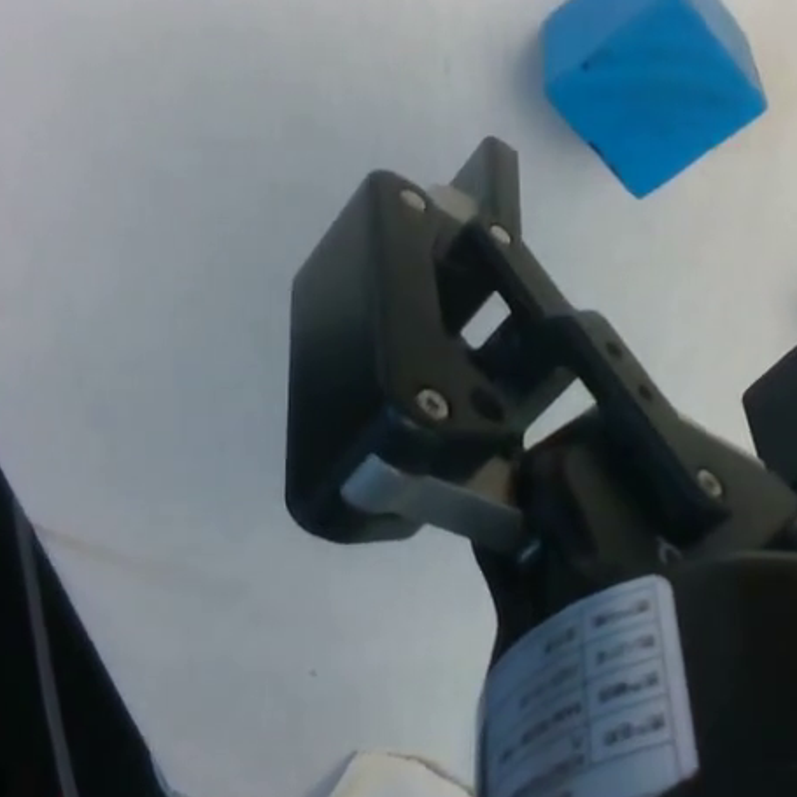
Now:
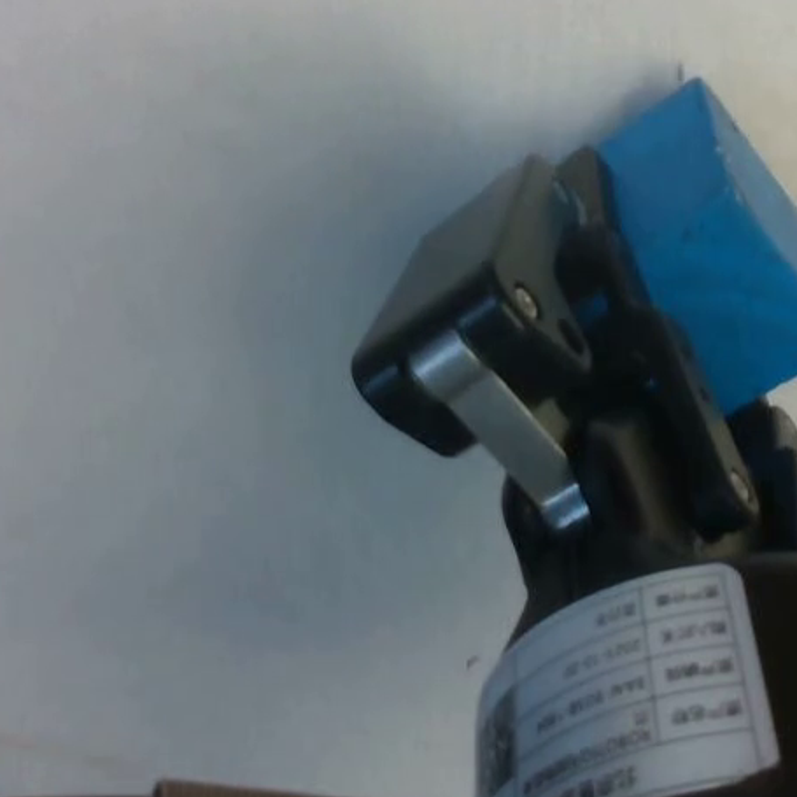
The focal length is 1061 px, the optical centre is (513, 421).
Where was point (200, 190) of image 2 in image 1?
[250, 13]
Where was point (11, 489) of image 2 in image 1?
[90, 293]
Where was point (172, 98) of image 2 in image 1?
out of view
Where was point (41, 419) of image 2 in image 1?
[117, 226]
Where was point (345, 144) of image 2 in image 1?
out of view
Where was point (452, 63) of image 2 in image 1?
out of view
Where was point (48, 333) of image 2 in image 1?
[125, 146]
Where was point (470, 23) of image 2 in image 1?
out of view
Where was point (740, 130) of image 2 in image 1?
out of view
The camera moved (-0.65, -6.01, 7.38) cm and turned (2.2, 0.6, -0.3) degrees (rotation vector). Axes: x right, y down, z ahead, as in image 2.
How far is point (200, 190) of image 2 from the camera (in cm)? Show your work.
In image 1: (250, 13)
Lens distortion: small
With the camera's turn undone = (250, 13) rotated by (-2.2, -0.6, 0.3) degrees = (244, 57)
Disparity in y = 57 − 190 = -133 px
Pixels from centre = 57 − 421 = -364 px
Depth = (focal length × move down − pixels from centre × move ahead) ÷ disparity = (1061 × (-6.01) − (-364) × 7.38) ÷ (-133) = (-6376.61 − (-2686.32)) ÷ (-133) = -3690.29 ÷ (-133) = 27.7 cm
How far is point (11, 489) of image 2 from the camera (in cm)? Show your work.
In image 1: (90, 293)
Lens distortion: small
With the camera's turn undone = (90, 293) rotated by (-2.2, -0.6, 0.3) degrees = (79, 331)
Disparity in y = 331 − 489 = -158 px
Pixels from centre = 331 − 421 = -90 px
Depth = (focal length × move down − pixels from centre × move ahead) ÷ disparity = (1061 × (-6.01) − (-90) × 7.38) ÷ (-158) = (-6376.61 − (-664.2)) ÷ (-158) = -5712.41 ÷ (-158) = 36.2 cm
